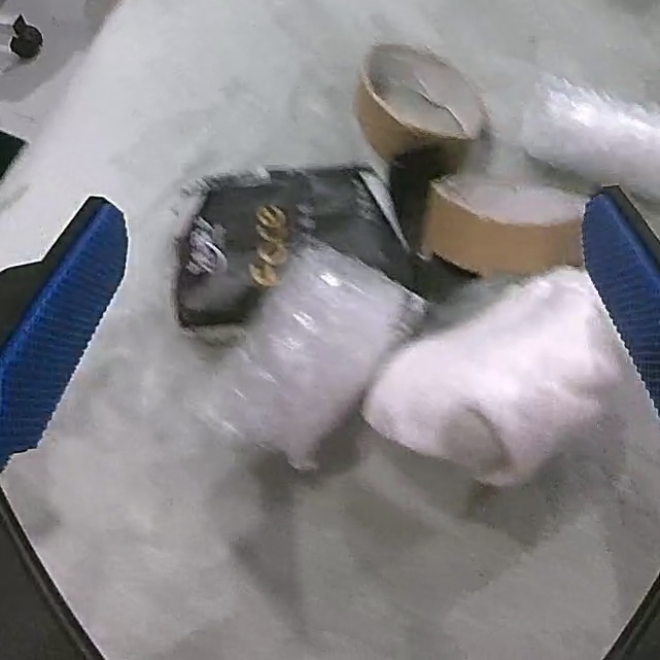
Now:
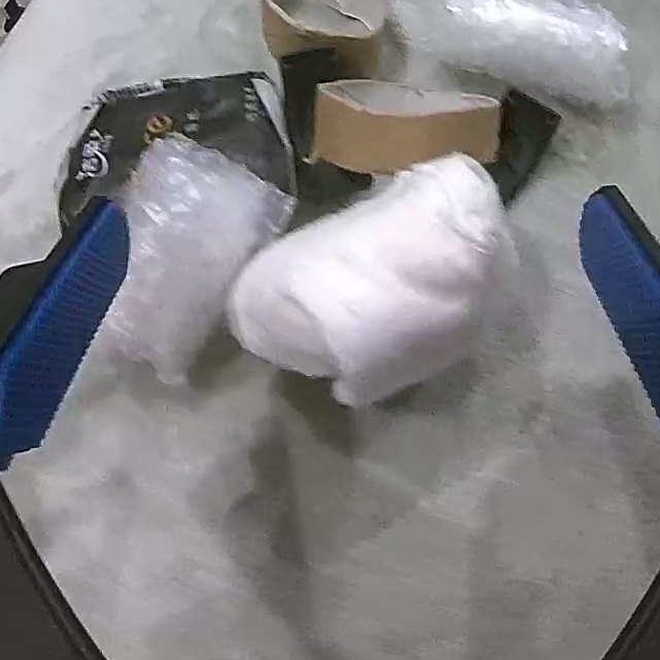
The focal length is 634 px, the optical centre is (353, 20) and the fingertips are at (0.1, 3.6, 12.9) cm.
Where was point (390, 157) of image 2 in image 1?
[506, 260]
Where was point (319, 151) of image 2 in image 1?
[433, 249]
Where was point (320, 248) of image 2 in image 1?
[483, 358]
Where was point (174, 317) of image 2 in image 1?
[316, 415]
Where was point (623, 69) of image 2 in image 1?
out of view
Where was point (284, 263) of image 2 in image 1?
[444, 370]
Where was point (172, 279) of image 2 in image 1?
[319, 382]
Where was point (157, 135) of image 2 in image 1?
[273, 230]
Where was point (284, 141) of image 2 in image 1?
[401, 240]
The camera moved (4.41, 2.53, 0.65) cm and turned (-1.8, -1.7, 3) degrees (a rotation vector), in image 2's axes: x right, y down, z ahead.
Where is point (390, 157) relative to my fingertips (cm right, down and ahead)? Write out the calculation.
In image 1: (506, 260)
Lens distortion: too large to triangulate
Depth by eye ≈ 16.4 cm
Right of the camera = (x - centre x) * depth / focal length = (390 - 353) * 16.4 / 634 = 1.0 cm
Down from the camera = (y - centre y) * depth / focal length = (157 - 20) * 16.4 / 634 = 3.5 cm
Offset = (right, down, depth) - fingertips = (1.0, 3.5, 16.4) - (0.1, 3.6, 12.9) = (0.9, -0.1, 3.5) cm
Between the fingers? no
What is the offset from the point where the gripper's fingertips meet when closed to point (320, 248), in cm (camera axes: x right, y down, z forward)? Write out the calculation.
In image 1: (483, 358)
Lens distortion: too large to triangulate
Depth by eye ≈ 11.6 cm
Right of the camera ≈ -0.6 cm
Down from the camera ≈ 4.4 cm
Offset = (right, down, depth) - fingertips = (-0.6, 4.4, 11.6) - (0.1, 3.6, 12.9) = (-0.7, 0.8, -1.3) cm
Between the fingers? yes
